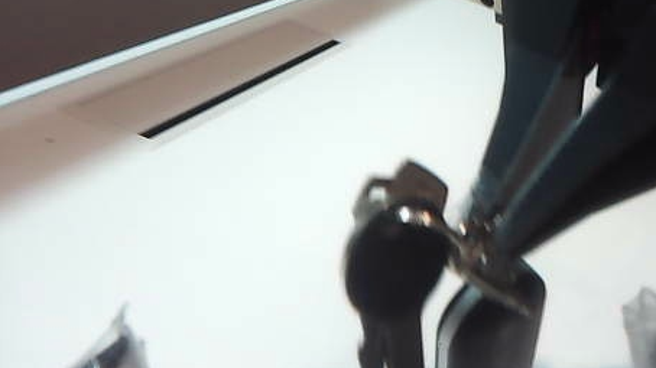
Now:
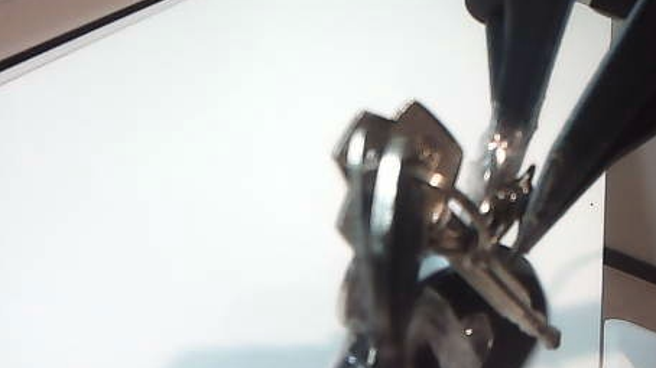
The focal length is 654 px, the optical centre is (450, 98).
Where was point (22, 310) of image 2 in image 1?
[187, 340]
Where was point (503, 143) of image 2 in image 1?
moved
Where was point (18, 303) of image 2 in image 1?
[184, 334]
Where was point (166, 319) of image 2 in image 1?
[307, 354]
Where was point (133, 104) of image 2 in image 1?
[273, 159]
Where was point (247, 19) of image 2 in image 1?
[368, 80]
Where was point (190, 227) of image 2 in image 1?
[324, 270]
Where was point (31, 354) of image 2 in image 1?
out of view
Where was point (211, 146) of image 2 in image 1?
[340, 197]
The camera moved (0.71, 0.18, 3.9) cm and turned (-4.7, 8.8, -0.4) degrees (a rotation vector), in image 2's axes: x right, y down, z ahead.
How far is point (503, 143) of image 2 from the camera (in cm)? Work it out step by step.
Match in image 1: it moved, so can't triangulate
Depth ~ 12.3 cm
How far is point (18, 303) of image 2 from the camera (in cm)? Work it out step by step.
Match in image 1: (184, 334)
Lens distortion: small
Without the rotation = (184, 334) rotated by (4.7, -8.8, 0.4) degrees = (66, 288)
Disparity in x = 66 - 18 = 48 px
Pixels from centre = 66 - 450 = -384 px
Depth = (focal length * move right - pixels from centre * move ahead) / disparity = (654 * 0.71 - (-384) * 3.9) / 48 = (464.34 - (-1497.6)) / 48 = 1961.94 / 48 = 40.9 cm
